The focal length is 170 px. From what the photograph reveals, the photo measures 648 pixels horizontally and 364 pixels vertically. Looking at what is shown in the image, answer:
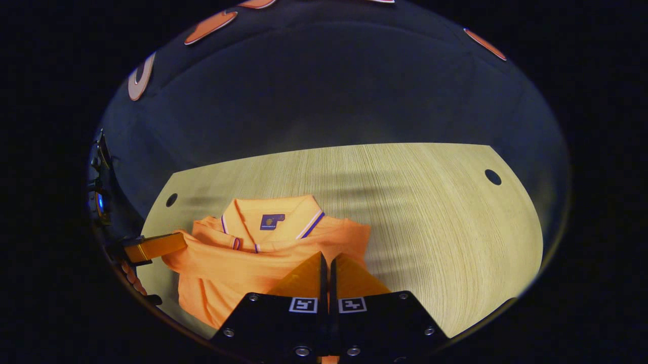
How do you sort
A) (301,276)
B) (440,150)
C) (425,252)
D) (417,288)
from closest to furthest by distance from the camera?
(301,276), (417,288), (425,252), (440,150)

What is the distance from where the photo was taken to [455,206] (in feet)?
0.628

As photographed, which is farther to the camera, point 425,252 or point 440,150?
point 440,150

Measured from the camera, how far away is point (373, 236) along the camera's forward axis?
190 mm

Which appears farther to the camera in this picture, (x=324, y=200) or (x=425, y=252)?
(x=324, y=200)

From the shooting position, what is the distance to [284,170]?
311 millimetres

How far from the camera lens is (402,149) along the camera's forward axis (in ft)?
0.997

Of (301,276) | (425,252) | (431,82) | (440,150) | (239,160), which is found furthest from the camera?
(239,160)

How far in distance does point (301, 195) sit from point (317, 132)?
0.149 metres

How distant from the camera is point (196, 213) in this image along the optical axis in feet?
0.872

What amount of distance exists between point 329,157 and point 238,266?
26.7 centimetres

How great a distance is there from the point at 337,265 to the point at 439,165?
282 mm

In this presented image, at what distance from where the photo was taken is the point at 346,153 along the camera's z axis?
31.6 cm

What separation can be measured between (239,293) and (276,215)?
5.90 inches

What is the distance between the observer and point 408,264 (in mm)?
153

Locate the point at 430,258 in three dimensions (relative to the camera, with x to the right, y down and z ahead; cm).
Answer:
(13.0, 10.1, 15.1)

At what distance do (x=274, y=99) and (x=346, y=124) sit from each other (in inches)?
5.68

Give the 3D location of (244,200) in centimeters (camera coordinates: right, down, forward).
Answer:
(-14.5, 2.9, 26.7)

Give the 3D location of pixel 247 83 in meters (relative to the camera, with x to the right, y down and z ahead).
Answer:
(-0.133, -0.201, 0.201)

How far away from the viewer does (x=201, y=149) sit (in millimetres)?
328

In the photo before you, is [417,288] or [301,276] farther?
[417,288]

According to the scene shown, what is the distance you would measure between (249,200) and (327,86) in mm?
259

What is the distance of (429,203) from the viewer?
206 mm
